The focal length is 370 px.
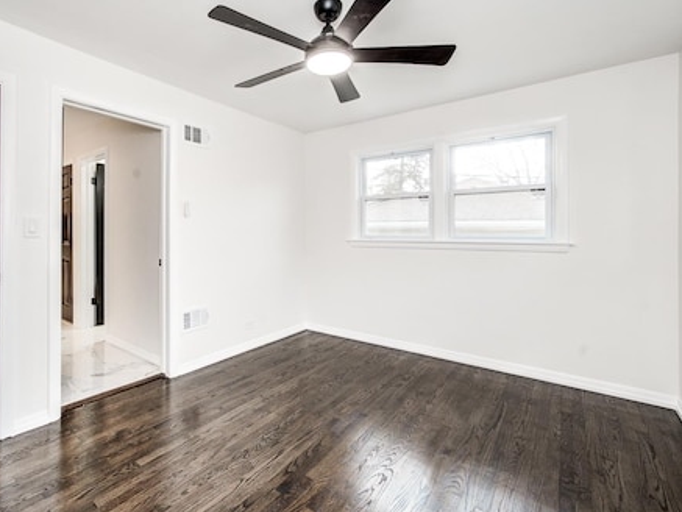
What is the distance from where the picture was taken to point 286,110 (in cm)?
371

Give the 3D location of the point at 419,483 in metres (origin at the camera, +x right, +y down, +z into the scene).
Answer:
(0.36, 1.13, 2.03)

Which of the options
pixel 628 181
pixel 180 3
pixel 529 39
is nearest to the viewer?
pixel 180 3

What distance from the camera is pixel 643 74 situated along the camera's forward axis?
116 inches

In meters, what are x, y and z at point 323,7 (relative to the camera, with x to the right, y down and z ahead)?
(-0.10, -1.29, 1.83)

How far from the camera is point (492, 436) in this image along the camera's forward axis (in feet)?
8.31

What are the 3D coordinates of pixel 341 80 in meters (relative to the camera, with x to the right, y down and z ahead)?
(-0.02, -1.08, 2.22)

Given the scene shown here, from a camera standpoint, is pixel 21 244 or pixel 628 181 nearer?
pixel 21 244

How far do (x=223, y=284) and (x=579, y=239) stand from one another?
312 cm

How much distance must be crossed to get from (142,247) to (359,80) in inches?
98.1

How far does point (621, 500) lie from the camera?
2027 millimetres

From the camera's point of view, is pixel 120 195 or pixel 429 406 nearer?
pixel 429 406

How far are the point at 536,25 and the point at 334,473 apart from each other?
284cm

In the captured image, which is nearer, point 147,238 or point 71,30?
point 71,30

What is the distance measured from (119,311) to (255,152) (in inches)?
87.4

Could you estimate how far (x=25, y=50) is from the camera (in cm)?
203

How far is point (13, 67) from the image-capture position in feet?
6.51

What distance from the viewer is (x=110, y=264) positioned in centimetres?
375

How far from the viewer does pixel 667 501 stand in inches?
80.4

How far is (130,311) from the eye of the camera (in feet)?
11.7

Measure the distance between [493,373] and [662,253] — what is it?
154 cm

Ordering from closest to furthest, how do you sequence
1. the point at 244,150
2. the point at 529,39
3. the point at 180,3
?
the point at 180,3 → the point at 529,39 → the point at 244,150

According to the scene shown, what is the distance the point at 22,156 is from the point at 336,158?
3.13m
